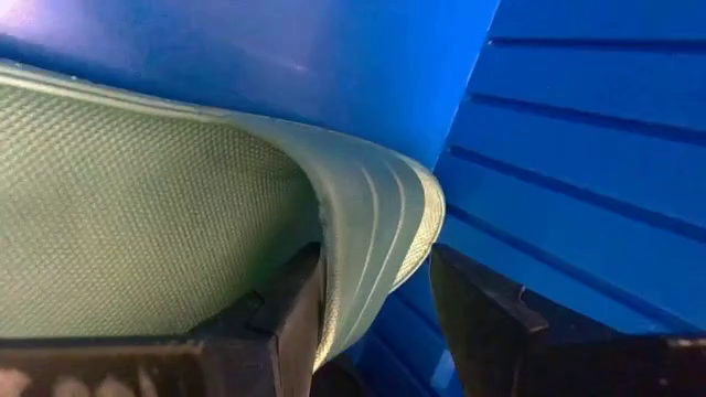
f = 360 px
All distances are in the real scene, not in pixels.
* **the spot at pixel (685, 142) distance from the spot at pixel (243, 183):** 15.3 cm.
* **viewer distance to the spot at pixel (603, 317):** 13.4 cm.
* **depth of the spot at pixel (36, 225):** 9.3 cm.
* **depth of the spot at pixel (685, 142):** 12.4 cm.
* **the spot at pixel (120, 188) or the spot at pixel (214, 95) farther away:** The spot at pixel (214, 95).
* **sensor-to-spot at pixel (510, 239) distance:** 16.5 cm.
* **3D distance between the spot at pixel (36, 225) and the spot at pixel (214, 95):** 6.7 cm.
* **the spot at pixel (603, 317) to the spot at pixel (120, 188) dist:** 17.0 cm.
